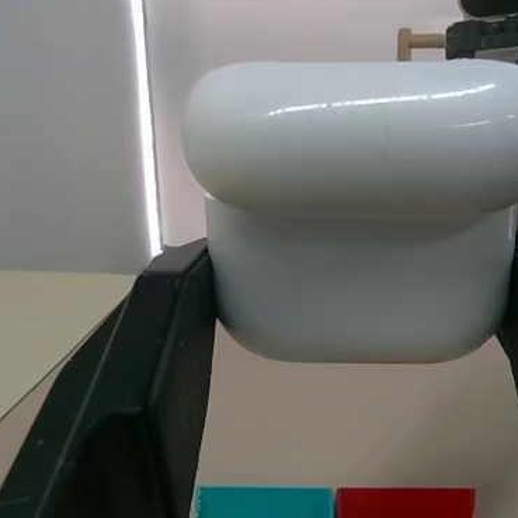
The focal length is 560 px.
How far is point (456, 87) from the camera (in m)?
0.071
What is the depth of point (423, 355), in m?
0.091
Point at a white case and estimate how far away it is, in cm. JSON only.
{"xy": [367, 209], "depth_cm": 7.7}
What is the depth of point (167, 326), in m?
0.070
